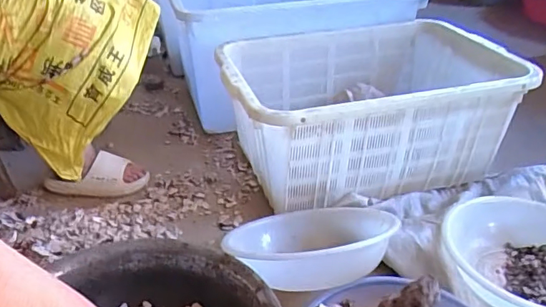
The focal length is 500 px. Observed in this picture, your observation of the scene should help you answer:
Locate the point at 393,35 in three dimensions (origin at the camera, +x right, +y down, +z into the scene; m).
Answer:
(0.317, -0.310, 1.336)

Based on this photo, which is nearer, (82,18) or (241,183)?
(82,18)

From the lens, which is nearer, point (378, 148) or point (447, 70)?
point (378, 148)

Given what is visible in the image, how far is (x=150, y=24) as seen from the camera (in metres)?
1.164

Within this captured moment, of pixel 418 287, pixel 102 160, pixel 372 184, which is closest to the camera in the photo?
pixel 418 287

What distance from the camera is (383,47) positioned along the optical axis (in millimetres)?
1328

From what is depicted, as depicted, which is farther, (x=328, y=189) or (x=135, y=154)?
(x=135, y=154)

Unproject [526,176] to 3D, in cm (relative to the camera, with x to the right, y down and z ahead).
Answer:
(53.6, 4.9, 107.3)

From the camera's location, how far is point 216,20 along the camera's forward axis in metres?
1.204

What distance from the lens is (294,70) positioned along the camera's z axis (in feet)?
4.291

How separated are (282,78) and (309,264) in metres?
0.661

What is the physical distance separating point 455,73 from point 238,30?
556 millimetres

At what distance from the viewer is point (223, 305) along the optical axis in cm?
81.4

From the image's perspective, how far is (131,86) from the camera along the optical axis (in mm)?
1076

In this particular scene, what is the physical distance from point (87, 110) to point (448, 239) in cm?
78.7

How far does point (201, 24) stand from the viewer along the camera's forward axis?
1228 millimetres

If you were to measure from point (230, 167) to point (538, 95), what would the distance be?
3.891 feet

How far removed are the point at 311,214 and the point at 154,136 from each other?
0.604m

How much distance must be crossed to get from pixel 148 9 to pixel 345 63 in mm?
515

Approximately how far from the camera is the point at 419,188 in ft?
3.708

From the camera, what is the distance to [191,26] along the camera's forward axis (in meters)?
1.230

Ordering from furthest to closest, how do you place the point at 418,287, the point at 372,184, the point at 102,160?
1. the point at 102,160
2. the point at 372,184
3. the point at 418,287

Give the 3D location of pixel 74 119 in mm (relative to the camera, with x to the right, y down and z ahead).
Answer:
(-431, -74, 1063)
